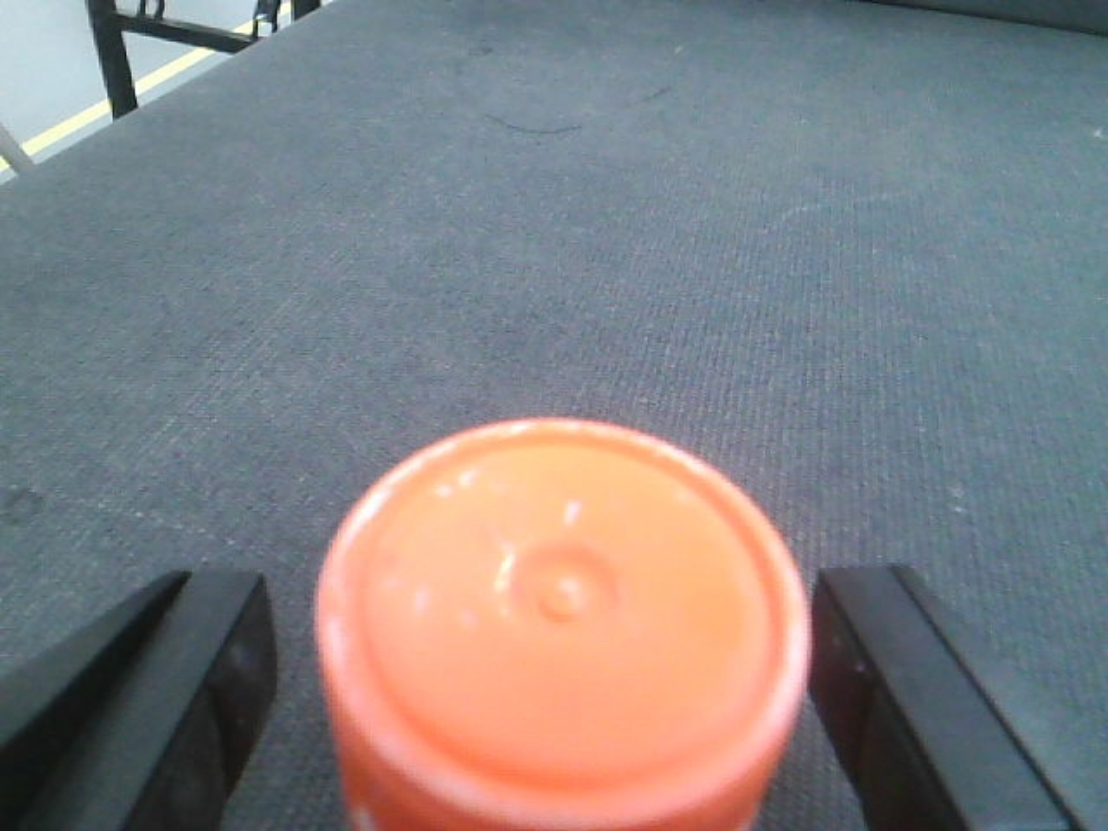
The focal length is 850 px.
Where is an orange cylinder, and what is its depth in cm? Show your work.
Position in the image: (563, 613)
Endpoints: (317, 624), (807, 624)
Size in pixels = 807 - 317 = 490 px
Actual size ~ 4.8 cm
Depth = focal length * actual size / size in pixels = 850 * 4.8 / 490 = 8.3 cm
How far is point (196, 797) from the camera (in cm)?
7.7
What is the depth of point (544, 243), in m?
0.247
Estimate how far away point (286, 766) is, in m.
0.127
